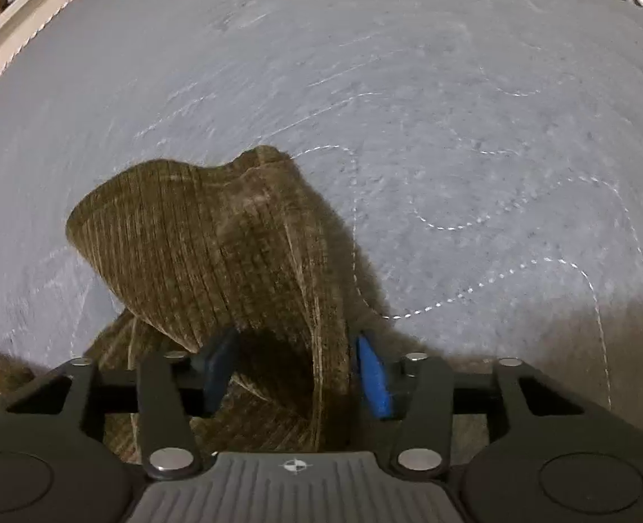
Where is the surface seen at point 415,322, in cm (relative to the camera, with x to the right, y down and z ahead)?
(3.9, 2.5, 17.3)

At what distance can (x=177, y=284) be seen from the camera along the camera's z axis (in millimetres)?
172

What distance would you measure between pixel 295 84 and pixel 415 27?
9.8 cm

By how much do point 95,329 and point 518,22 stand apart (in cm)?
35.2

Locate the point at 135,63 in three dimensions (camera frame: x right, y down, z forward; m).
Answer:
(-0.218, -0.231, 0.424)

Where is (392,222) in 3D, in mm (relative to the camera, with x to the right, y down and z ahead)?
(34, -18, 200)

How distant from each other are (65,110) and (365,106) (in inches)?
16.82

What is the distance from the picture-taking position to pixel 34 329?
27.5 cm

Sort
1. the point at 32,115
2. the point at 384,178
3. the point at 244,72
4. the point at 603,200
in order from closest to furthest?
the point at 603,200, the point at 384,178, the point at 244,72, the point at 32,115

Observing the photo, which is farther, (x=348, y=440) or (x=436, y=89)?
(x=436, y=89)

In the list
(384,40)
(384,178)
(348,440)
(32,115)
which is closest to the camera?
(348,440)

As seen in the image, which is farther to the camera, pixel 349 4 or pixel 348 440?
pixel 349 4

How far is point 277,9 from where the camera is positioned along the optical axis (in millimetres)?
353

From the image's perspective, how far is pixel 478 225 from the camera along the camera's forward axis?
0.182 m

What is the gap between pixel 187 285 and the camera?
171 mm

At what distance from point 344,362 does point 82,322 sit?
8.19 inches

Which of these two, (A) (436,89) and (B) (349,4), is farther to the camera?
(B) (349,4)

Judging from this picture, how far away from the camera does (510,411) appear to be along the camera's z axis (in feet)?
0.233

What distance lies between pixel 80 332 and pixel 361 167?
212mm

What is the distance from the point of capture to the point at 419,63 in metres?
0.247

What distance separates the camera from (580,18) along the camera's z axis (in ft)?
0.708

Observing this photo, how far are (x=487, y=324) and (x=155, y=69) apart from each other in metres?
0.404

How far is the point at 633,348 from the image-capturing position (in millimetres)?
131
